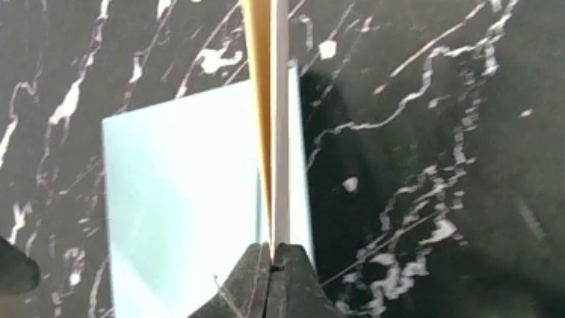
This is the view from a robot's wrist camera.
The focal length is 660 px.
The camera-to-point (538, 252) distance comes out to 7.3 inches.
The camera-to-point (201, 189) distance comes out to 10.5 inches.
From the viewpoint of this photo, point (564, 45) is 7.2 inches away.
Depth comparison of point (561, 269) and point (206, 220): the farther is point (206, 220).
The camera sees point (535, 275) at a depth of 7.3 inches.
